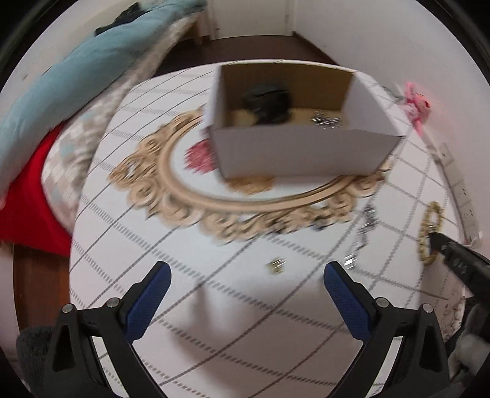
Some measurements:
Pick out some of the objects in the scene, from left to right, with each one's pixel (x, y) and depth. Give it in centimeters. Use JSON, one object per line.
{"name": "black cloth", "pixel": [270, 103], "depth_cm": 17.9}
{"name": "silver chain jewelry", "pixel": [319, 118], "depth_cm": 21.2}
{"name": "white cardboard box", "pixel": [368, 134], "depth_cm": 12.2}
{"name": "silver chain jewelry", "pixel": [369, 212], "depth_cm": 16.6}

